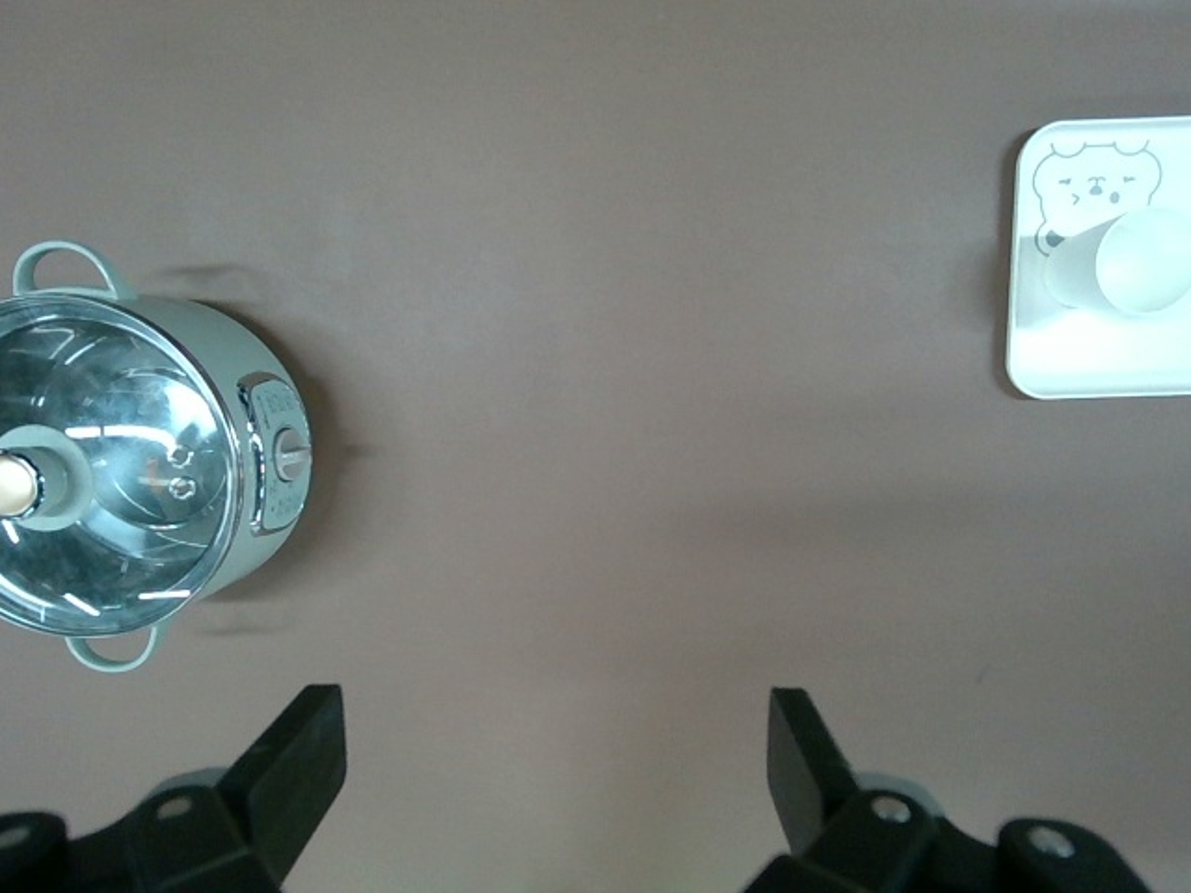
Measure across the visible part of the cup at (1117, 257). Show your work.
Real size ≈ 6.5 cm
Edges: (1117, 218), (1117, 311)
Size in the image = 311 − 218 = 93 px
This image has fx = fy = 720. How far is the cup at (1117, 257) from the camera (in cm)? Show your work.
Depth = focal length × real size / size in the image = 720 × 6.5 / 93 = 50.3 cm
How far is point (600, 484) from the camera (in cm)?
62.8
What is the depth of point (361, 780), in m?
0.675
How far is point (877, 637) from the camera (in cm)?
64.4
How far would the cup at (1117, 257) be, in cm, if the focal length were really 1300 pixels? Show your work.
Depth = focal length × real size / size in the image = 1300 × 6.5 / 93 = 90.9 cm
